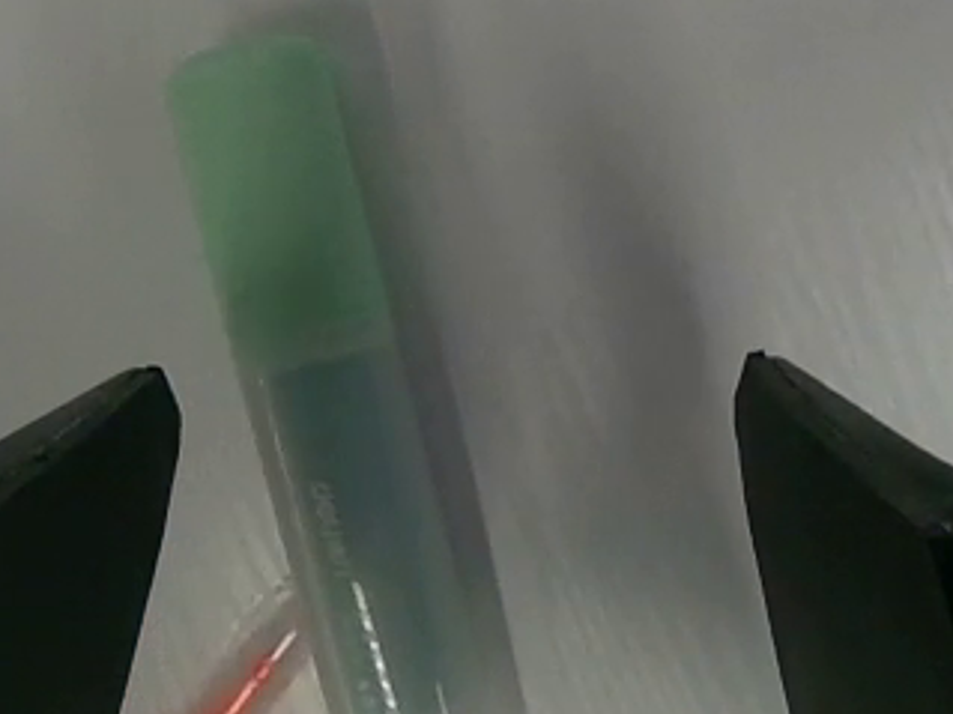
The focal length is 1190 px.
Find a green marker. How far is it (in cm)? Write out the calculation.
Pixel: (339, 524)
Opposite edges: (264, 461), (415, 424)
Size in the image = √((415 - 264)² + (461 - 424)²) = 155 px
Actual size ≈ 2.2 cm
Distance from the camera = focal length × actual size / size in the image = 1190 × 2.2 / 155 = 16.9 cm
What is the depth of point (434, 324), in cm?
17.5
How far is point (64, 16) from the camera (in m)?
0.18
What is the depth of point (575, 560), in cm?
17.4
